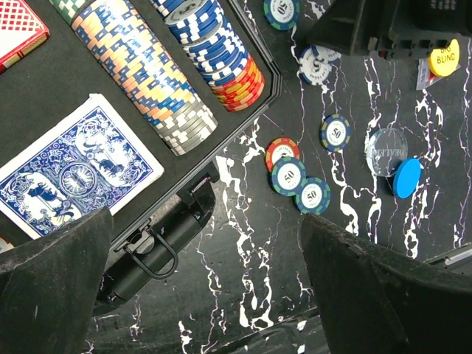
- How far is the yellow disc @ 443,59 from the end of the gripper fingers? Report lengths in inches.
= 15.4
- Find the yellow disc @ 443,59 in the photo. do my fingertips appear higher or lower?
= lower
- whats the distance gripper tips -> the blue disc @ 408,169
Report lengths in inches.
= 13.2
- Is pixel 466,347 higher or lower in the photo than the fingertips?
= lower
